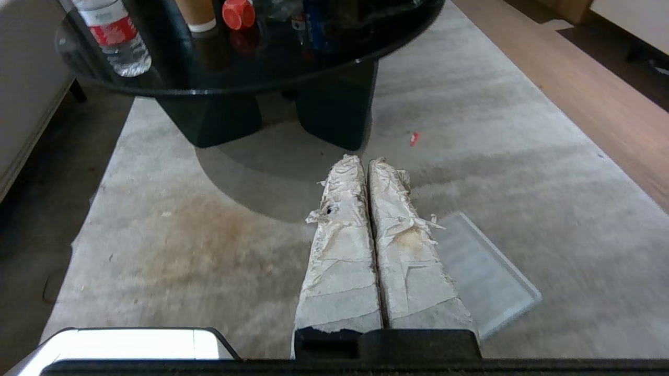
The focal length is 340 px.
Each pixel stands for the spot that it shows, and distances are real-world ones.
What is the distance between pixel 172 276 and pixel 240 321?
8.77 inches

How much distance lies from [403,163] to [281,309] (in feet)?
1.771

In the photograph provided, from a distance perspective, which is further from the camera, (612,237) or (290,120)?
(290,120)

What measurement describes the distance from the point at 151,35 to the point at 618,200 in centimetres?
120.7

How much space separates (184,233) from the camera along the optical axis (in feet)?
2.968

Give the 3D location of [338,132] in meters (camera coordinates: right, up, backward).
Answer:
(0.010, 0.174, -1.026)

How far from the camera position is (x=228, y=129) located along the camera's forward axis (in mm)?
1086

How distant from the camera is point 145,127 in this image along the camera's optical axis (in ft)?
3.999

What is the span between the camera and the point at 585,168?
95.4 cm

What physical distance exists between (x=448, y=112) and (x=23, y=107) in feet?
4.226

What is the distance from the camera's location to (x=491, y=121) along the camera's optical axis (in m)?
1.107

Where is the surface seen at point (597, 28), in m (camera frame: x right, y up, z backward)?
(1.157, 0.710, -1.459)

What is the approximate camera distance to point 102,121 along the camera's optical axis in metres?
1.254

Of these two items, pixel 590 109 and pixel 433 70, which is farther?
pixel 433 70

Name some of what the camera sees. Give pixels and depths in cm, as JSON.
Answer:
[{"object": "lid", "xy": [486, 271], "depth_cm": 76.8}]

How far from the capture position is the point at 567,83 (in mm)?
1228

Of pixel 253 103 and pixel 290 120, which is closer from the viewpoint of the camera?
pixel 253 103

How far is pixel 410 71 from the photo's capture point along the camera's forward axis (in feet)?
4.374
